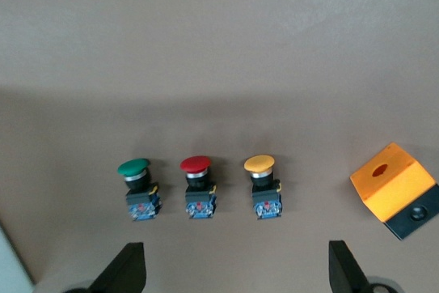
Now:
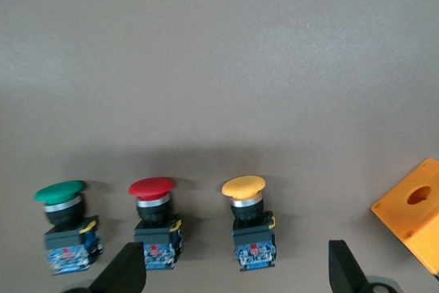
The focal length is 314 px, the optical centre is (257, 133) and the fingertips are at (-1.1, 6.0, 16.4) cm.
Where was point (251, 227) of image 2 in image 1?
[264, 190]
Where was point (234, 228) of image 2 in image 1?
[253, 191]
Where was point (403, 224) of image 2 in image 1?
[366, 190]
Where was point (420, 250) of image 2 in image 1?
[374, 207]
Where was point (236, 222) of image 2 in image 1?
[254, 187]
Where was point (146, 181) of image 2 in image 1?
[191, 159]
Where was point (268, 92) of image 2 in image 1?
[277, 95]
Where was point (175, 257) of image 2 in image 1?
[213, 210]
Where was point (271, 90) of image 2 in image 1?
[279, 94]
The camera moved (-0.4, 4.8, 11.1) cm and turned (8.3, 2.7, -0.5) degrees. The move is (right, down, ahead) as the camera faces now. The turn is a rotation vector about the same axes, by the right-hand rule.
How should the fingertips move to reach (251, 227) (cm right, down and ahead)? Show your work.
Match in image 1: (264, 190)
Lens distortion: small
Without the rotation = (264, 190) rotated by (-8.3, -2.7, 0.5) degrees = (248, 239)
Disparity in y = 239 - 227 = 12 px
Pixels from centre = 239 - 133 = 106 px
Depth = (focal length * move down - pixels from centre * move ahead) / disparity = (314 * 4.8 - 106 * 11.1) / 12 = (1507.2 - 1176.6) / 12 = 330.6 / 12 = 27.6 cm
Right of the camera = (x - centre x) * depth / focal length = (251 - 257) * 27.6 / 314 = -0.5 cm
Down from the camera = (y - centre y) * depth / focal length = (227 - 133) * 27.6 / 314 = 8.3 cm
From the fingertips = (right, down, depth) - fingertips = (-0.5, 8.3, 27.6) - (-1.1, 6.0, 16.4) = (0.6, 2.3, 11.2) cm
Between the fingers? no
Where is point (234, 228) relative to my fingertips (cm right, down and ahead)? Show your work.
Match in image 1: (253, 191)
Lens distortion: small
Without the rotation = (253, 191) rotated by (-8.3, -2.7, 0.5) degrees = (237, 240)
Disparity in y = 240 - 228 = 12 px
Pixels from centre = 240 - 133 = 107 px
Depth = (focal length * move down - pixels from centre * move ahead) / disparity = (314 * 4.8 - 107 * 11.1) / 12 = (1507.2 - 1187.7) / 12 = 319.5 / 12 = 26.6 cm
Right of the camera = (x - centre x) * depth / focal length = (234 - 257) * 26.6 / 314 = -1.9 cm
Down from the camera = (y - centre y) * depth / focal length = (228 - 133) * 26.6 / 314 = 8.0 cm
From the fingertips = (right, down, depth) - fingertips = (-1.9, 8.0, 26.6) - (-1.1, 6.0, 16.4) = (-0.8, 2.0, 10.2) cm
Between the fingers? no
